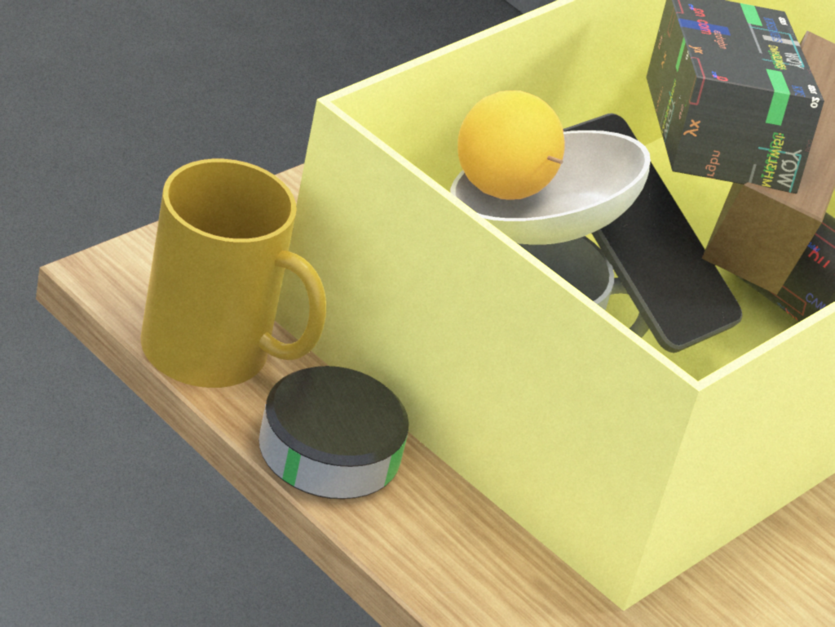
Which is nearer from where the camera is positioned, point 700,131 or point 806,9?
point 700,131

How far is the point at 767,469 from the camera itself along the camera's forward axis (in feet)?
4.894

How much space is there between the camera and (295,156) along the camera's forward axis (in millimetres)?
2952

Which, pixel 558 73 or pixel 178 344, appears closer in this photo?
pixel 178 344

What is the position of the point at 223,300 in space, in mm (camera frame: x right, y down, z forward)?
(-114, -7, 1490)

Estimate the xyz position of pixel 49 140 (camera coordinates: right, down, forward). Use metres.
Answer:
(-0.418, -0.197, 2.888)

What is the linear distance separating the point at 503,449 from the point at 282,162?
1495mm

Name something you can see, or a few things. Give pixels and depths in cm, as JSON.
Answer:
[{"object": "can", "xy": [333, 432], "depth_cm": 147.1}, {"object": "bowl", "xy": [573, 193], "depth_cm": 154.3}]

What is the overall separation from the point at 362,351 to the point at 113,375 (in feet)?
3.616

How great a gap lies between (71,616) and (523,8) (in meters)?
1.230

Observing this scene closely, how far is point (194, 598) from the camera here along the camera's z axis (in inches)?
94.08

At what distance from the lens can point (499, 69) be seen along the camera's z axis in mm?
1605

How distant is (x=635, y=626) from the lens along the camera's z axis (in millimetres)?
1446

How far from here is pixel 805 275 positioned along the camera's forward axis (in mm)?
1644

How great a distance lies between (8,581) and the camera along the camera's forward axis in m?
2.362

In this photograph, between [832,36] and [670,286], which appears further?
[832,36]

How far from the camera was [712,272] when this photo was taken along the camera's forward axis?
159.0 centimetres

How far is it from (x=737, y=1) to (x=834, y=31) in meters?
0.082
